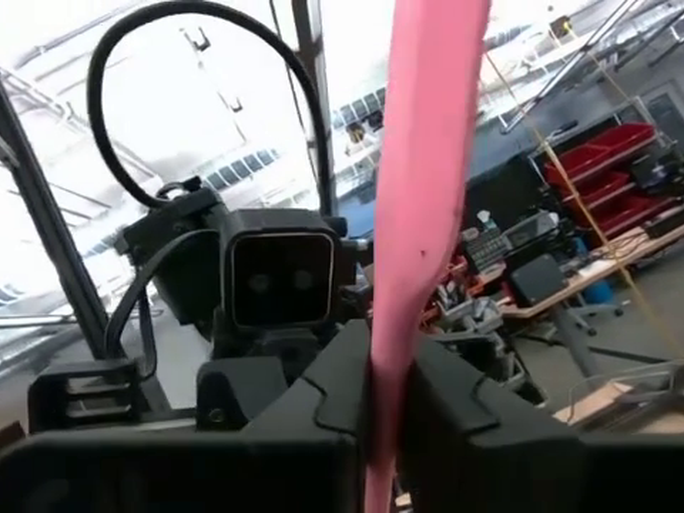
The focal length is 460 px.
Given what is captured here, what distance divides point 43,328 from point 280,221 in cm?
546.9

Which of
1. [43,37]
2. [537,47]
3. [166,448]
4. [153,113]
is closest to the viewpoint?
[166,448]

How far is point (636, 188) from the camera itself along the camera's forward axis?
4.242 metres

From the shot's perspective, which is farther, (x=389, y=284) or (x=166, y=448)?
(x=389, y=284)

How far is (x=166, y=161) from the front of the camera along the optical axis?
3.771m

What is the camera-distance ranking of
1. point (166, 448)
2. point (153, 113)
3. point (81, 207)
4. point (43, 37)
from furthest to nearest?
point (81, 207) → point (153, 113) → point (43, 37) → point (166, 448)

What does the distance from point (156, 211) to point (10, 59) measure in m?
2.946

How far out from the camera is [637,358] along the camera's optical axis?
311.7 cm

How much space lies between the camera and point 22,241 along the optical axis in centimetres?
370.6

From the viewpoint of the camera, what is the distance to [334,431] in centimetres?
5.8

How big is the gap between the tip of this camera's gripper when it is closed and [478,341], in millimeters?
114

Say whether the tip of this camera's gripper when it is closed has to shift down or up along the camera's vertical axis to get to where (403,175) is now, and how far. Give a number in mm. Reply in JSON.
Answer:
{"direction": "up", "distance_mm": 31}

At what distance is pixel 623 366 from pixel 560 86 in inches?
122.47

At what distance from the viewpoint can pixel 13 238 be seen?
3.646 meters

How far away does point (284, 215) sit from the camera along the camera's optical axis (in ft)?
0.696

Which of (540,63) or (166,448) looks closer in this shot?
(166,448)

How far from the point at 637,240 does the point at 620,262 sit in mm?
292

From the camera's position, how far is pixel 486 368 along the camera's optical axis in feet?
0.684

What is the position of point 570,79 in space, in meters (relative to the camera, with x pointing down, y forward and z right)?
(-1.852, 4.886, 2.386)

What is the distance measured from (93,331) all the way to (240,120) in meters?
3.332

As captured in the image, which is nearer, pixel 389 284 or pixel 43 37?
pixel 389 284

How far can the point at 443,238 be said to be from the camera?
6.8 cm

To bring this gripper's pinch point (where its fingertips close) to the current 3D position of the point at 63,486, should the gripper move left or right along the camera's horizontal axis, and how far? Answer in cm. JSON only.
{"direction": "left", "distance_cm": 3.0}

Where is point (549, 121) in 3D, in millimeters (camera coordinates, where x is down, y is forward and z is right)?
(-1399, 4863, 2153)

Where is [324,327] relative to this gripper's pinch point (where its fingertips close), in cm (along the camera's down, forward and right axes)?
(1.4, 10.7, -1.6)

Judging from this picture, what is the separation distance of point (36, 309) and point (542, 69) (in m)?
5.654

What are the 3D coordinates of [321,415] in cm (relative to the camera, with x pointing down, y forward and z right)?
(2.1, 6.2, -0.3)
